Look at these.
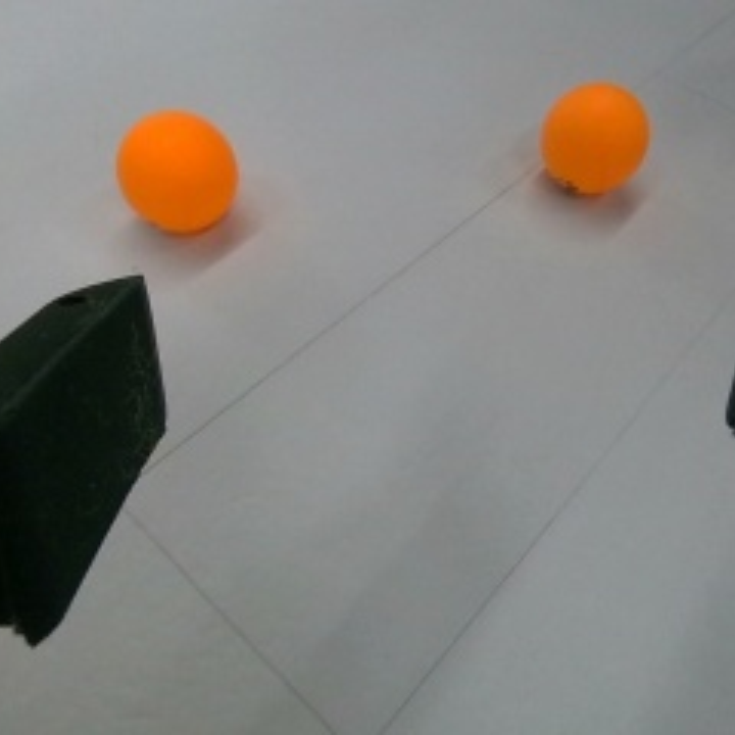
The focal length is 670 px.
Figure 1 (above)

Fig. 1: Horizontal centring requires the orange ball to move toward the right.
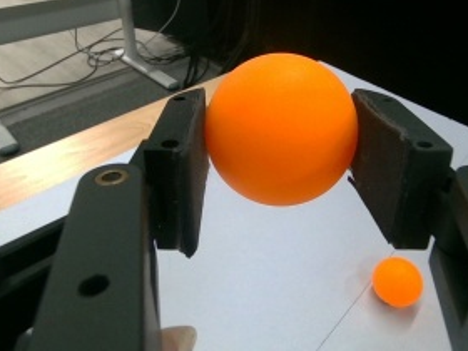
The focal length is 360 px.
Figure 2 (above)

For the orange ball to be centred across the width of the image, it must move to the left.
